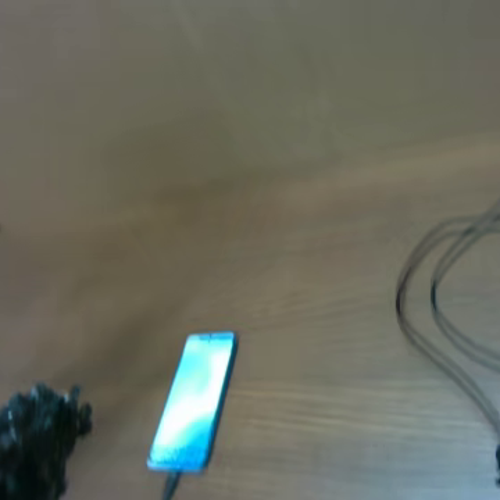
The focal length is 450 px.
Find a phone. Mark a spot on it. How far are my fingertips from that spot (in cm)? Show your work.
Where the fingertips would meet: at (292, 413), depth: about 9.5 cm
Phone: at (188, 425), depth: about 50.8 cm
Ahead = object depth - fingertip depth = 50.8 - 9.5 = 41.3 cm
Right of the fingertips: about -11.8 cm
Down from the fingertips: about 16.6 cm
Distance = sqrt(ahead^2 + right^2 + down^2) = sqrt(41.3^2 + (-11.8)^2 + 16.6^2) = 46.0 cm
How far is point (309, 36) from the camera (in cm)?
58.7
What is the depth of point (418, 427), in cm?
42.2
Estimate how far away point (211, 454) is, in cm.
48.0
